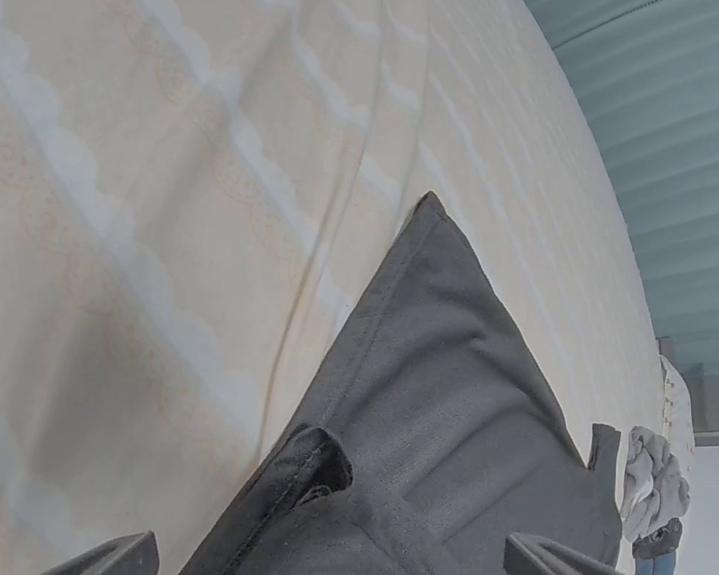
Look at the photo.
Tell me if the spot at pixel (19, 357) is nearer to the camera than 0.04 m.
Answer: no
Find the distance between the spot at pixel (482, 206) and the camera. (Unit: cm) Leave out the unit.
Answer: 32.4
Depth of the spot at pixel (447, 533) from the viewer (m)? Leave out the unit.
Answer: 0.187
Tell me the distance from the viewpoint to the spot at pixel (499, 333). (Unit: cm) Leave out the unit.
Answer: 24.9
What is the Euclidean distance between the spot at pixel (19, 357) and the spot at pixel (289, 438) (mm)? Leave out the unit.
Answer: 101
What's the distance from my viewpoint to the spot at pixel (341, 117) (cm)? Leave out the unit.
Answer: 21.8
